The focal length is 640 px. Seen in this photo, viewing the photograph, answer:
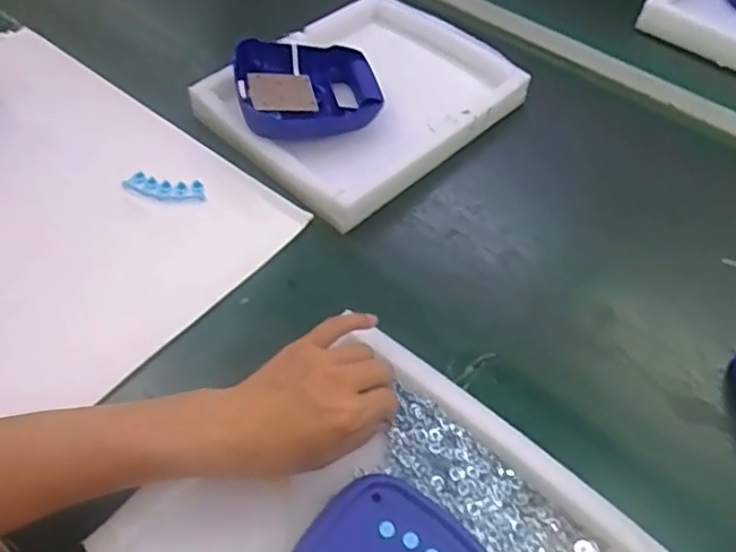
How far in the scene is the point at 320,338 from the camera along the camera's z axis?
52.3 cm

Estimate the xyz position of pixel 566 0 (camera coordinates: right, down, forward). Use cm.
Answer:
(40.0, -55.5, 128.1)

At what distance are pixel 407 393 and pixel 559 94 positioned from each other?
1.582ft

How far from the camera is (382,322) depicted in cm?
64.2

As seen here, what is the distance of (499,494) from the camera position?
519 mm

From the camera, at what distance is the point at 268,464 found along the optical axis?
18.63 inches

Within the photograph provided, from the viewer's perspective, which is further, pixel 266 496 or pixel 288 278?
pixel 288 278

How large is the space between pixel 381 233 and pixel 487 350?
180mm

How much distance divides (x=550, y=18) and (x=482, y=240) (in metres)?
0.79

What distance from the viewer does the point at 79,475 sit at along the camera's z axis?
1.438ft

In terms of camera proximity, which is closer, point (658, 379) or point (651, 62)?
point (658, 379)

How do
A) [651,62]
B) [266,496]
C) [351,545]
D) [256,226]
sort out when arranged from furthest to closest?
1. [651,62]
2. [256,226]
3. [266,496]
4. [351,545]

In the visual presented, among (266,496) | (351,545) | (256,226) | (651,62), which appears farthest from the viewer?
(651,62)

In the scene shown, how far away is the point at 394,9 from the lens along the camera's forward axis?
2.999 ft

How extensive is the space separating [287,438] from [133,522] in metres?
0.14

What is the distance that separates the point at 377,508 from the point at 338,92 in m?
0.53

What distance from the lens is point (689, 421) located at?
612mm

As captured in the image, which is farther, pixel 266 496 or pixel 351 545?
pixel 266 496

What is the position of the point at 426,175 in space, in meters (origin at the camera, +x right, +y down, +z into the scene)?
(0.069, -0.120, 0.759)

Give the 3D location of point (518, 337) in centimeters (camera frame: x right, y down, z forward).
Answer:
(15.0, 6.1, 64.6)

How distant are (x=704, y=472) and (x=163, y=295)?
70.0 centimetres

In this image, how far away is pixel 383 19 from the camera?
0.90 metres

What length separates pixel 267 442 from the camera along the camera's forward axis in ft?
1.52
